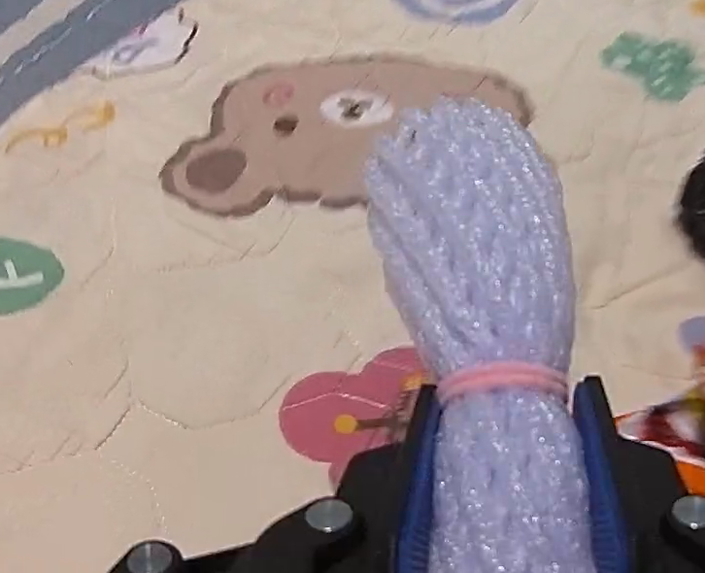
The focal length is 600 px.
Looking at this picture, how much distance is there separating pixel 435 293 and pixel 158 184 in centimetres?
26.6

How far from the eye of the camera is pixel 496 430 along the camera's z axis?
0.308 ft

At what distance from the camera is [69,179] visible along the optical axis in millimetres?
339

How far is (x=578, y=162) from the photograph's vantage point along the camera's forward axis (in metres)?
0.335

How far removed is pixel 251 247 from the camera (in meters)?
0.301

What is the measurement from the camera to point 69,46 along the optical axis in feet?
1.897

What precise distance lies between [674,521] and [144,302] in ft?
0.821

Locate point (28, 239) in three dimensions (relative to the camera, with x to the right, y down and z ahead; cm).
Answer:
(-18.8, -2.3, 30.5)

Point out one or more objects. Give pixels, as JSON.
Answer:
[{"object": "lavender foam net roll", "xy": [484, 372]}]

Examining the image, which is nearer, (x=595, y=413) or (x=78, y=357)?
(x=595, y=413)

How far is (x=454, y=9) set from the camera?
0.477 metres

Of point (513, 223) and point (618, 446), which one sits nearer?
point (618, 446)

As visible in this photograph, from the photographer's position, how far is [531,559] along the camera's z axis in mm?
80

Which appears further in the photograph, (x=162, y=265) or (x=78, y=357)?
(x=162, y=265)

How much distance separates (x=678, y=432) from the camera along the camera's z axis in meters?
0.189

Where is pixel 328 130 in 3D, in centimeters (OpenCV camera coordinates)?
(-1.7, -9.7, 36.7)

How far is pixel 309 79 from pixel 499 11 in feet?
0.633

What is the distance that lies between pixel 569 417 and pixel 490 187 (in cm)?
5.0
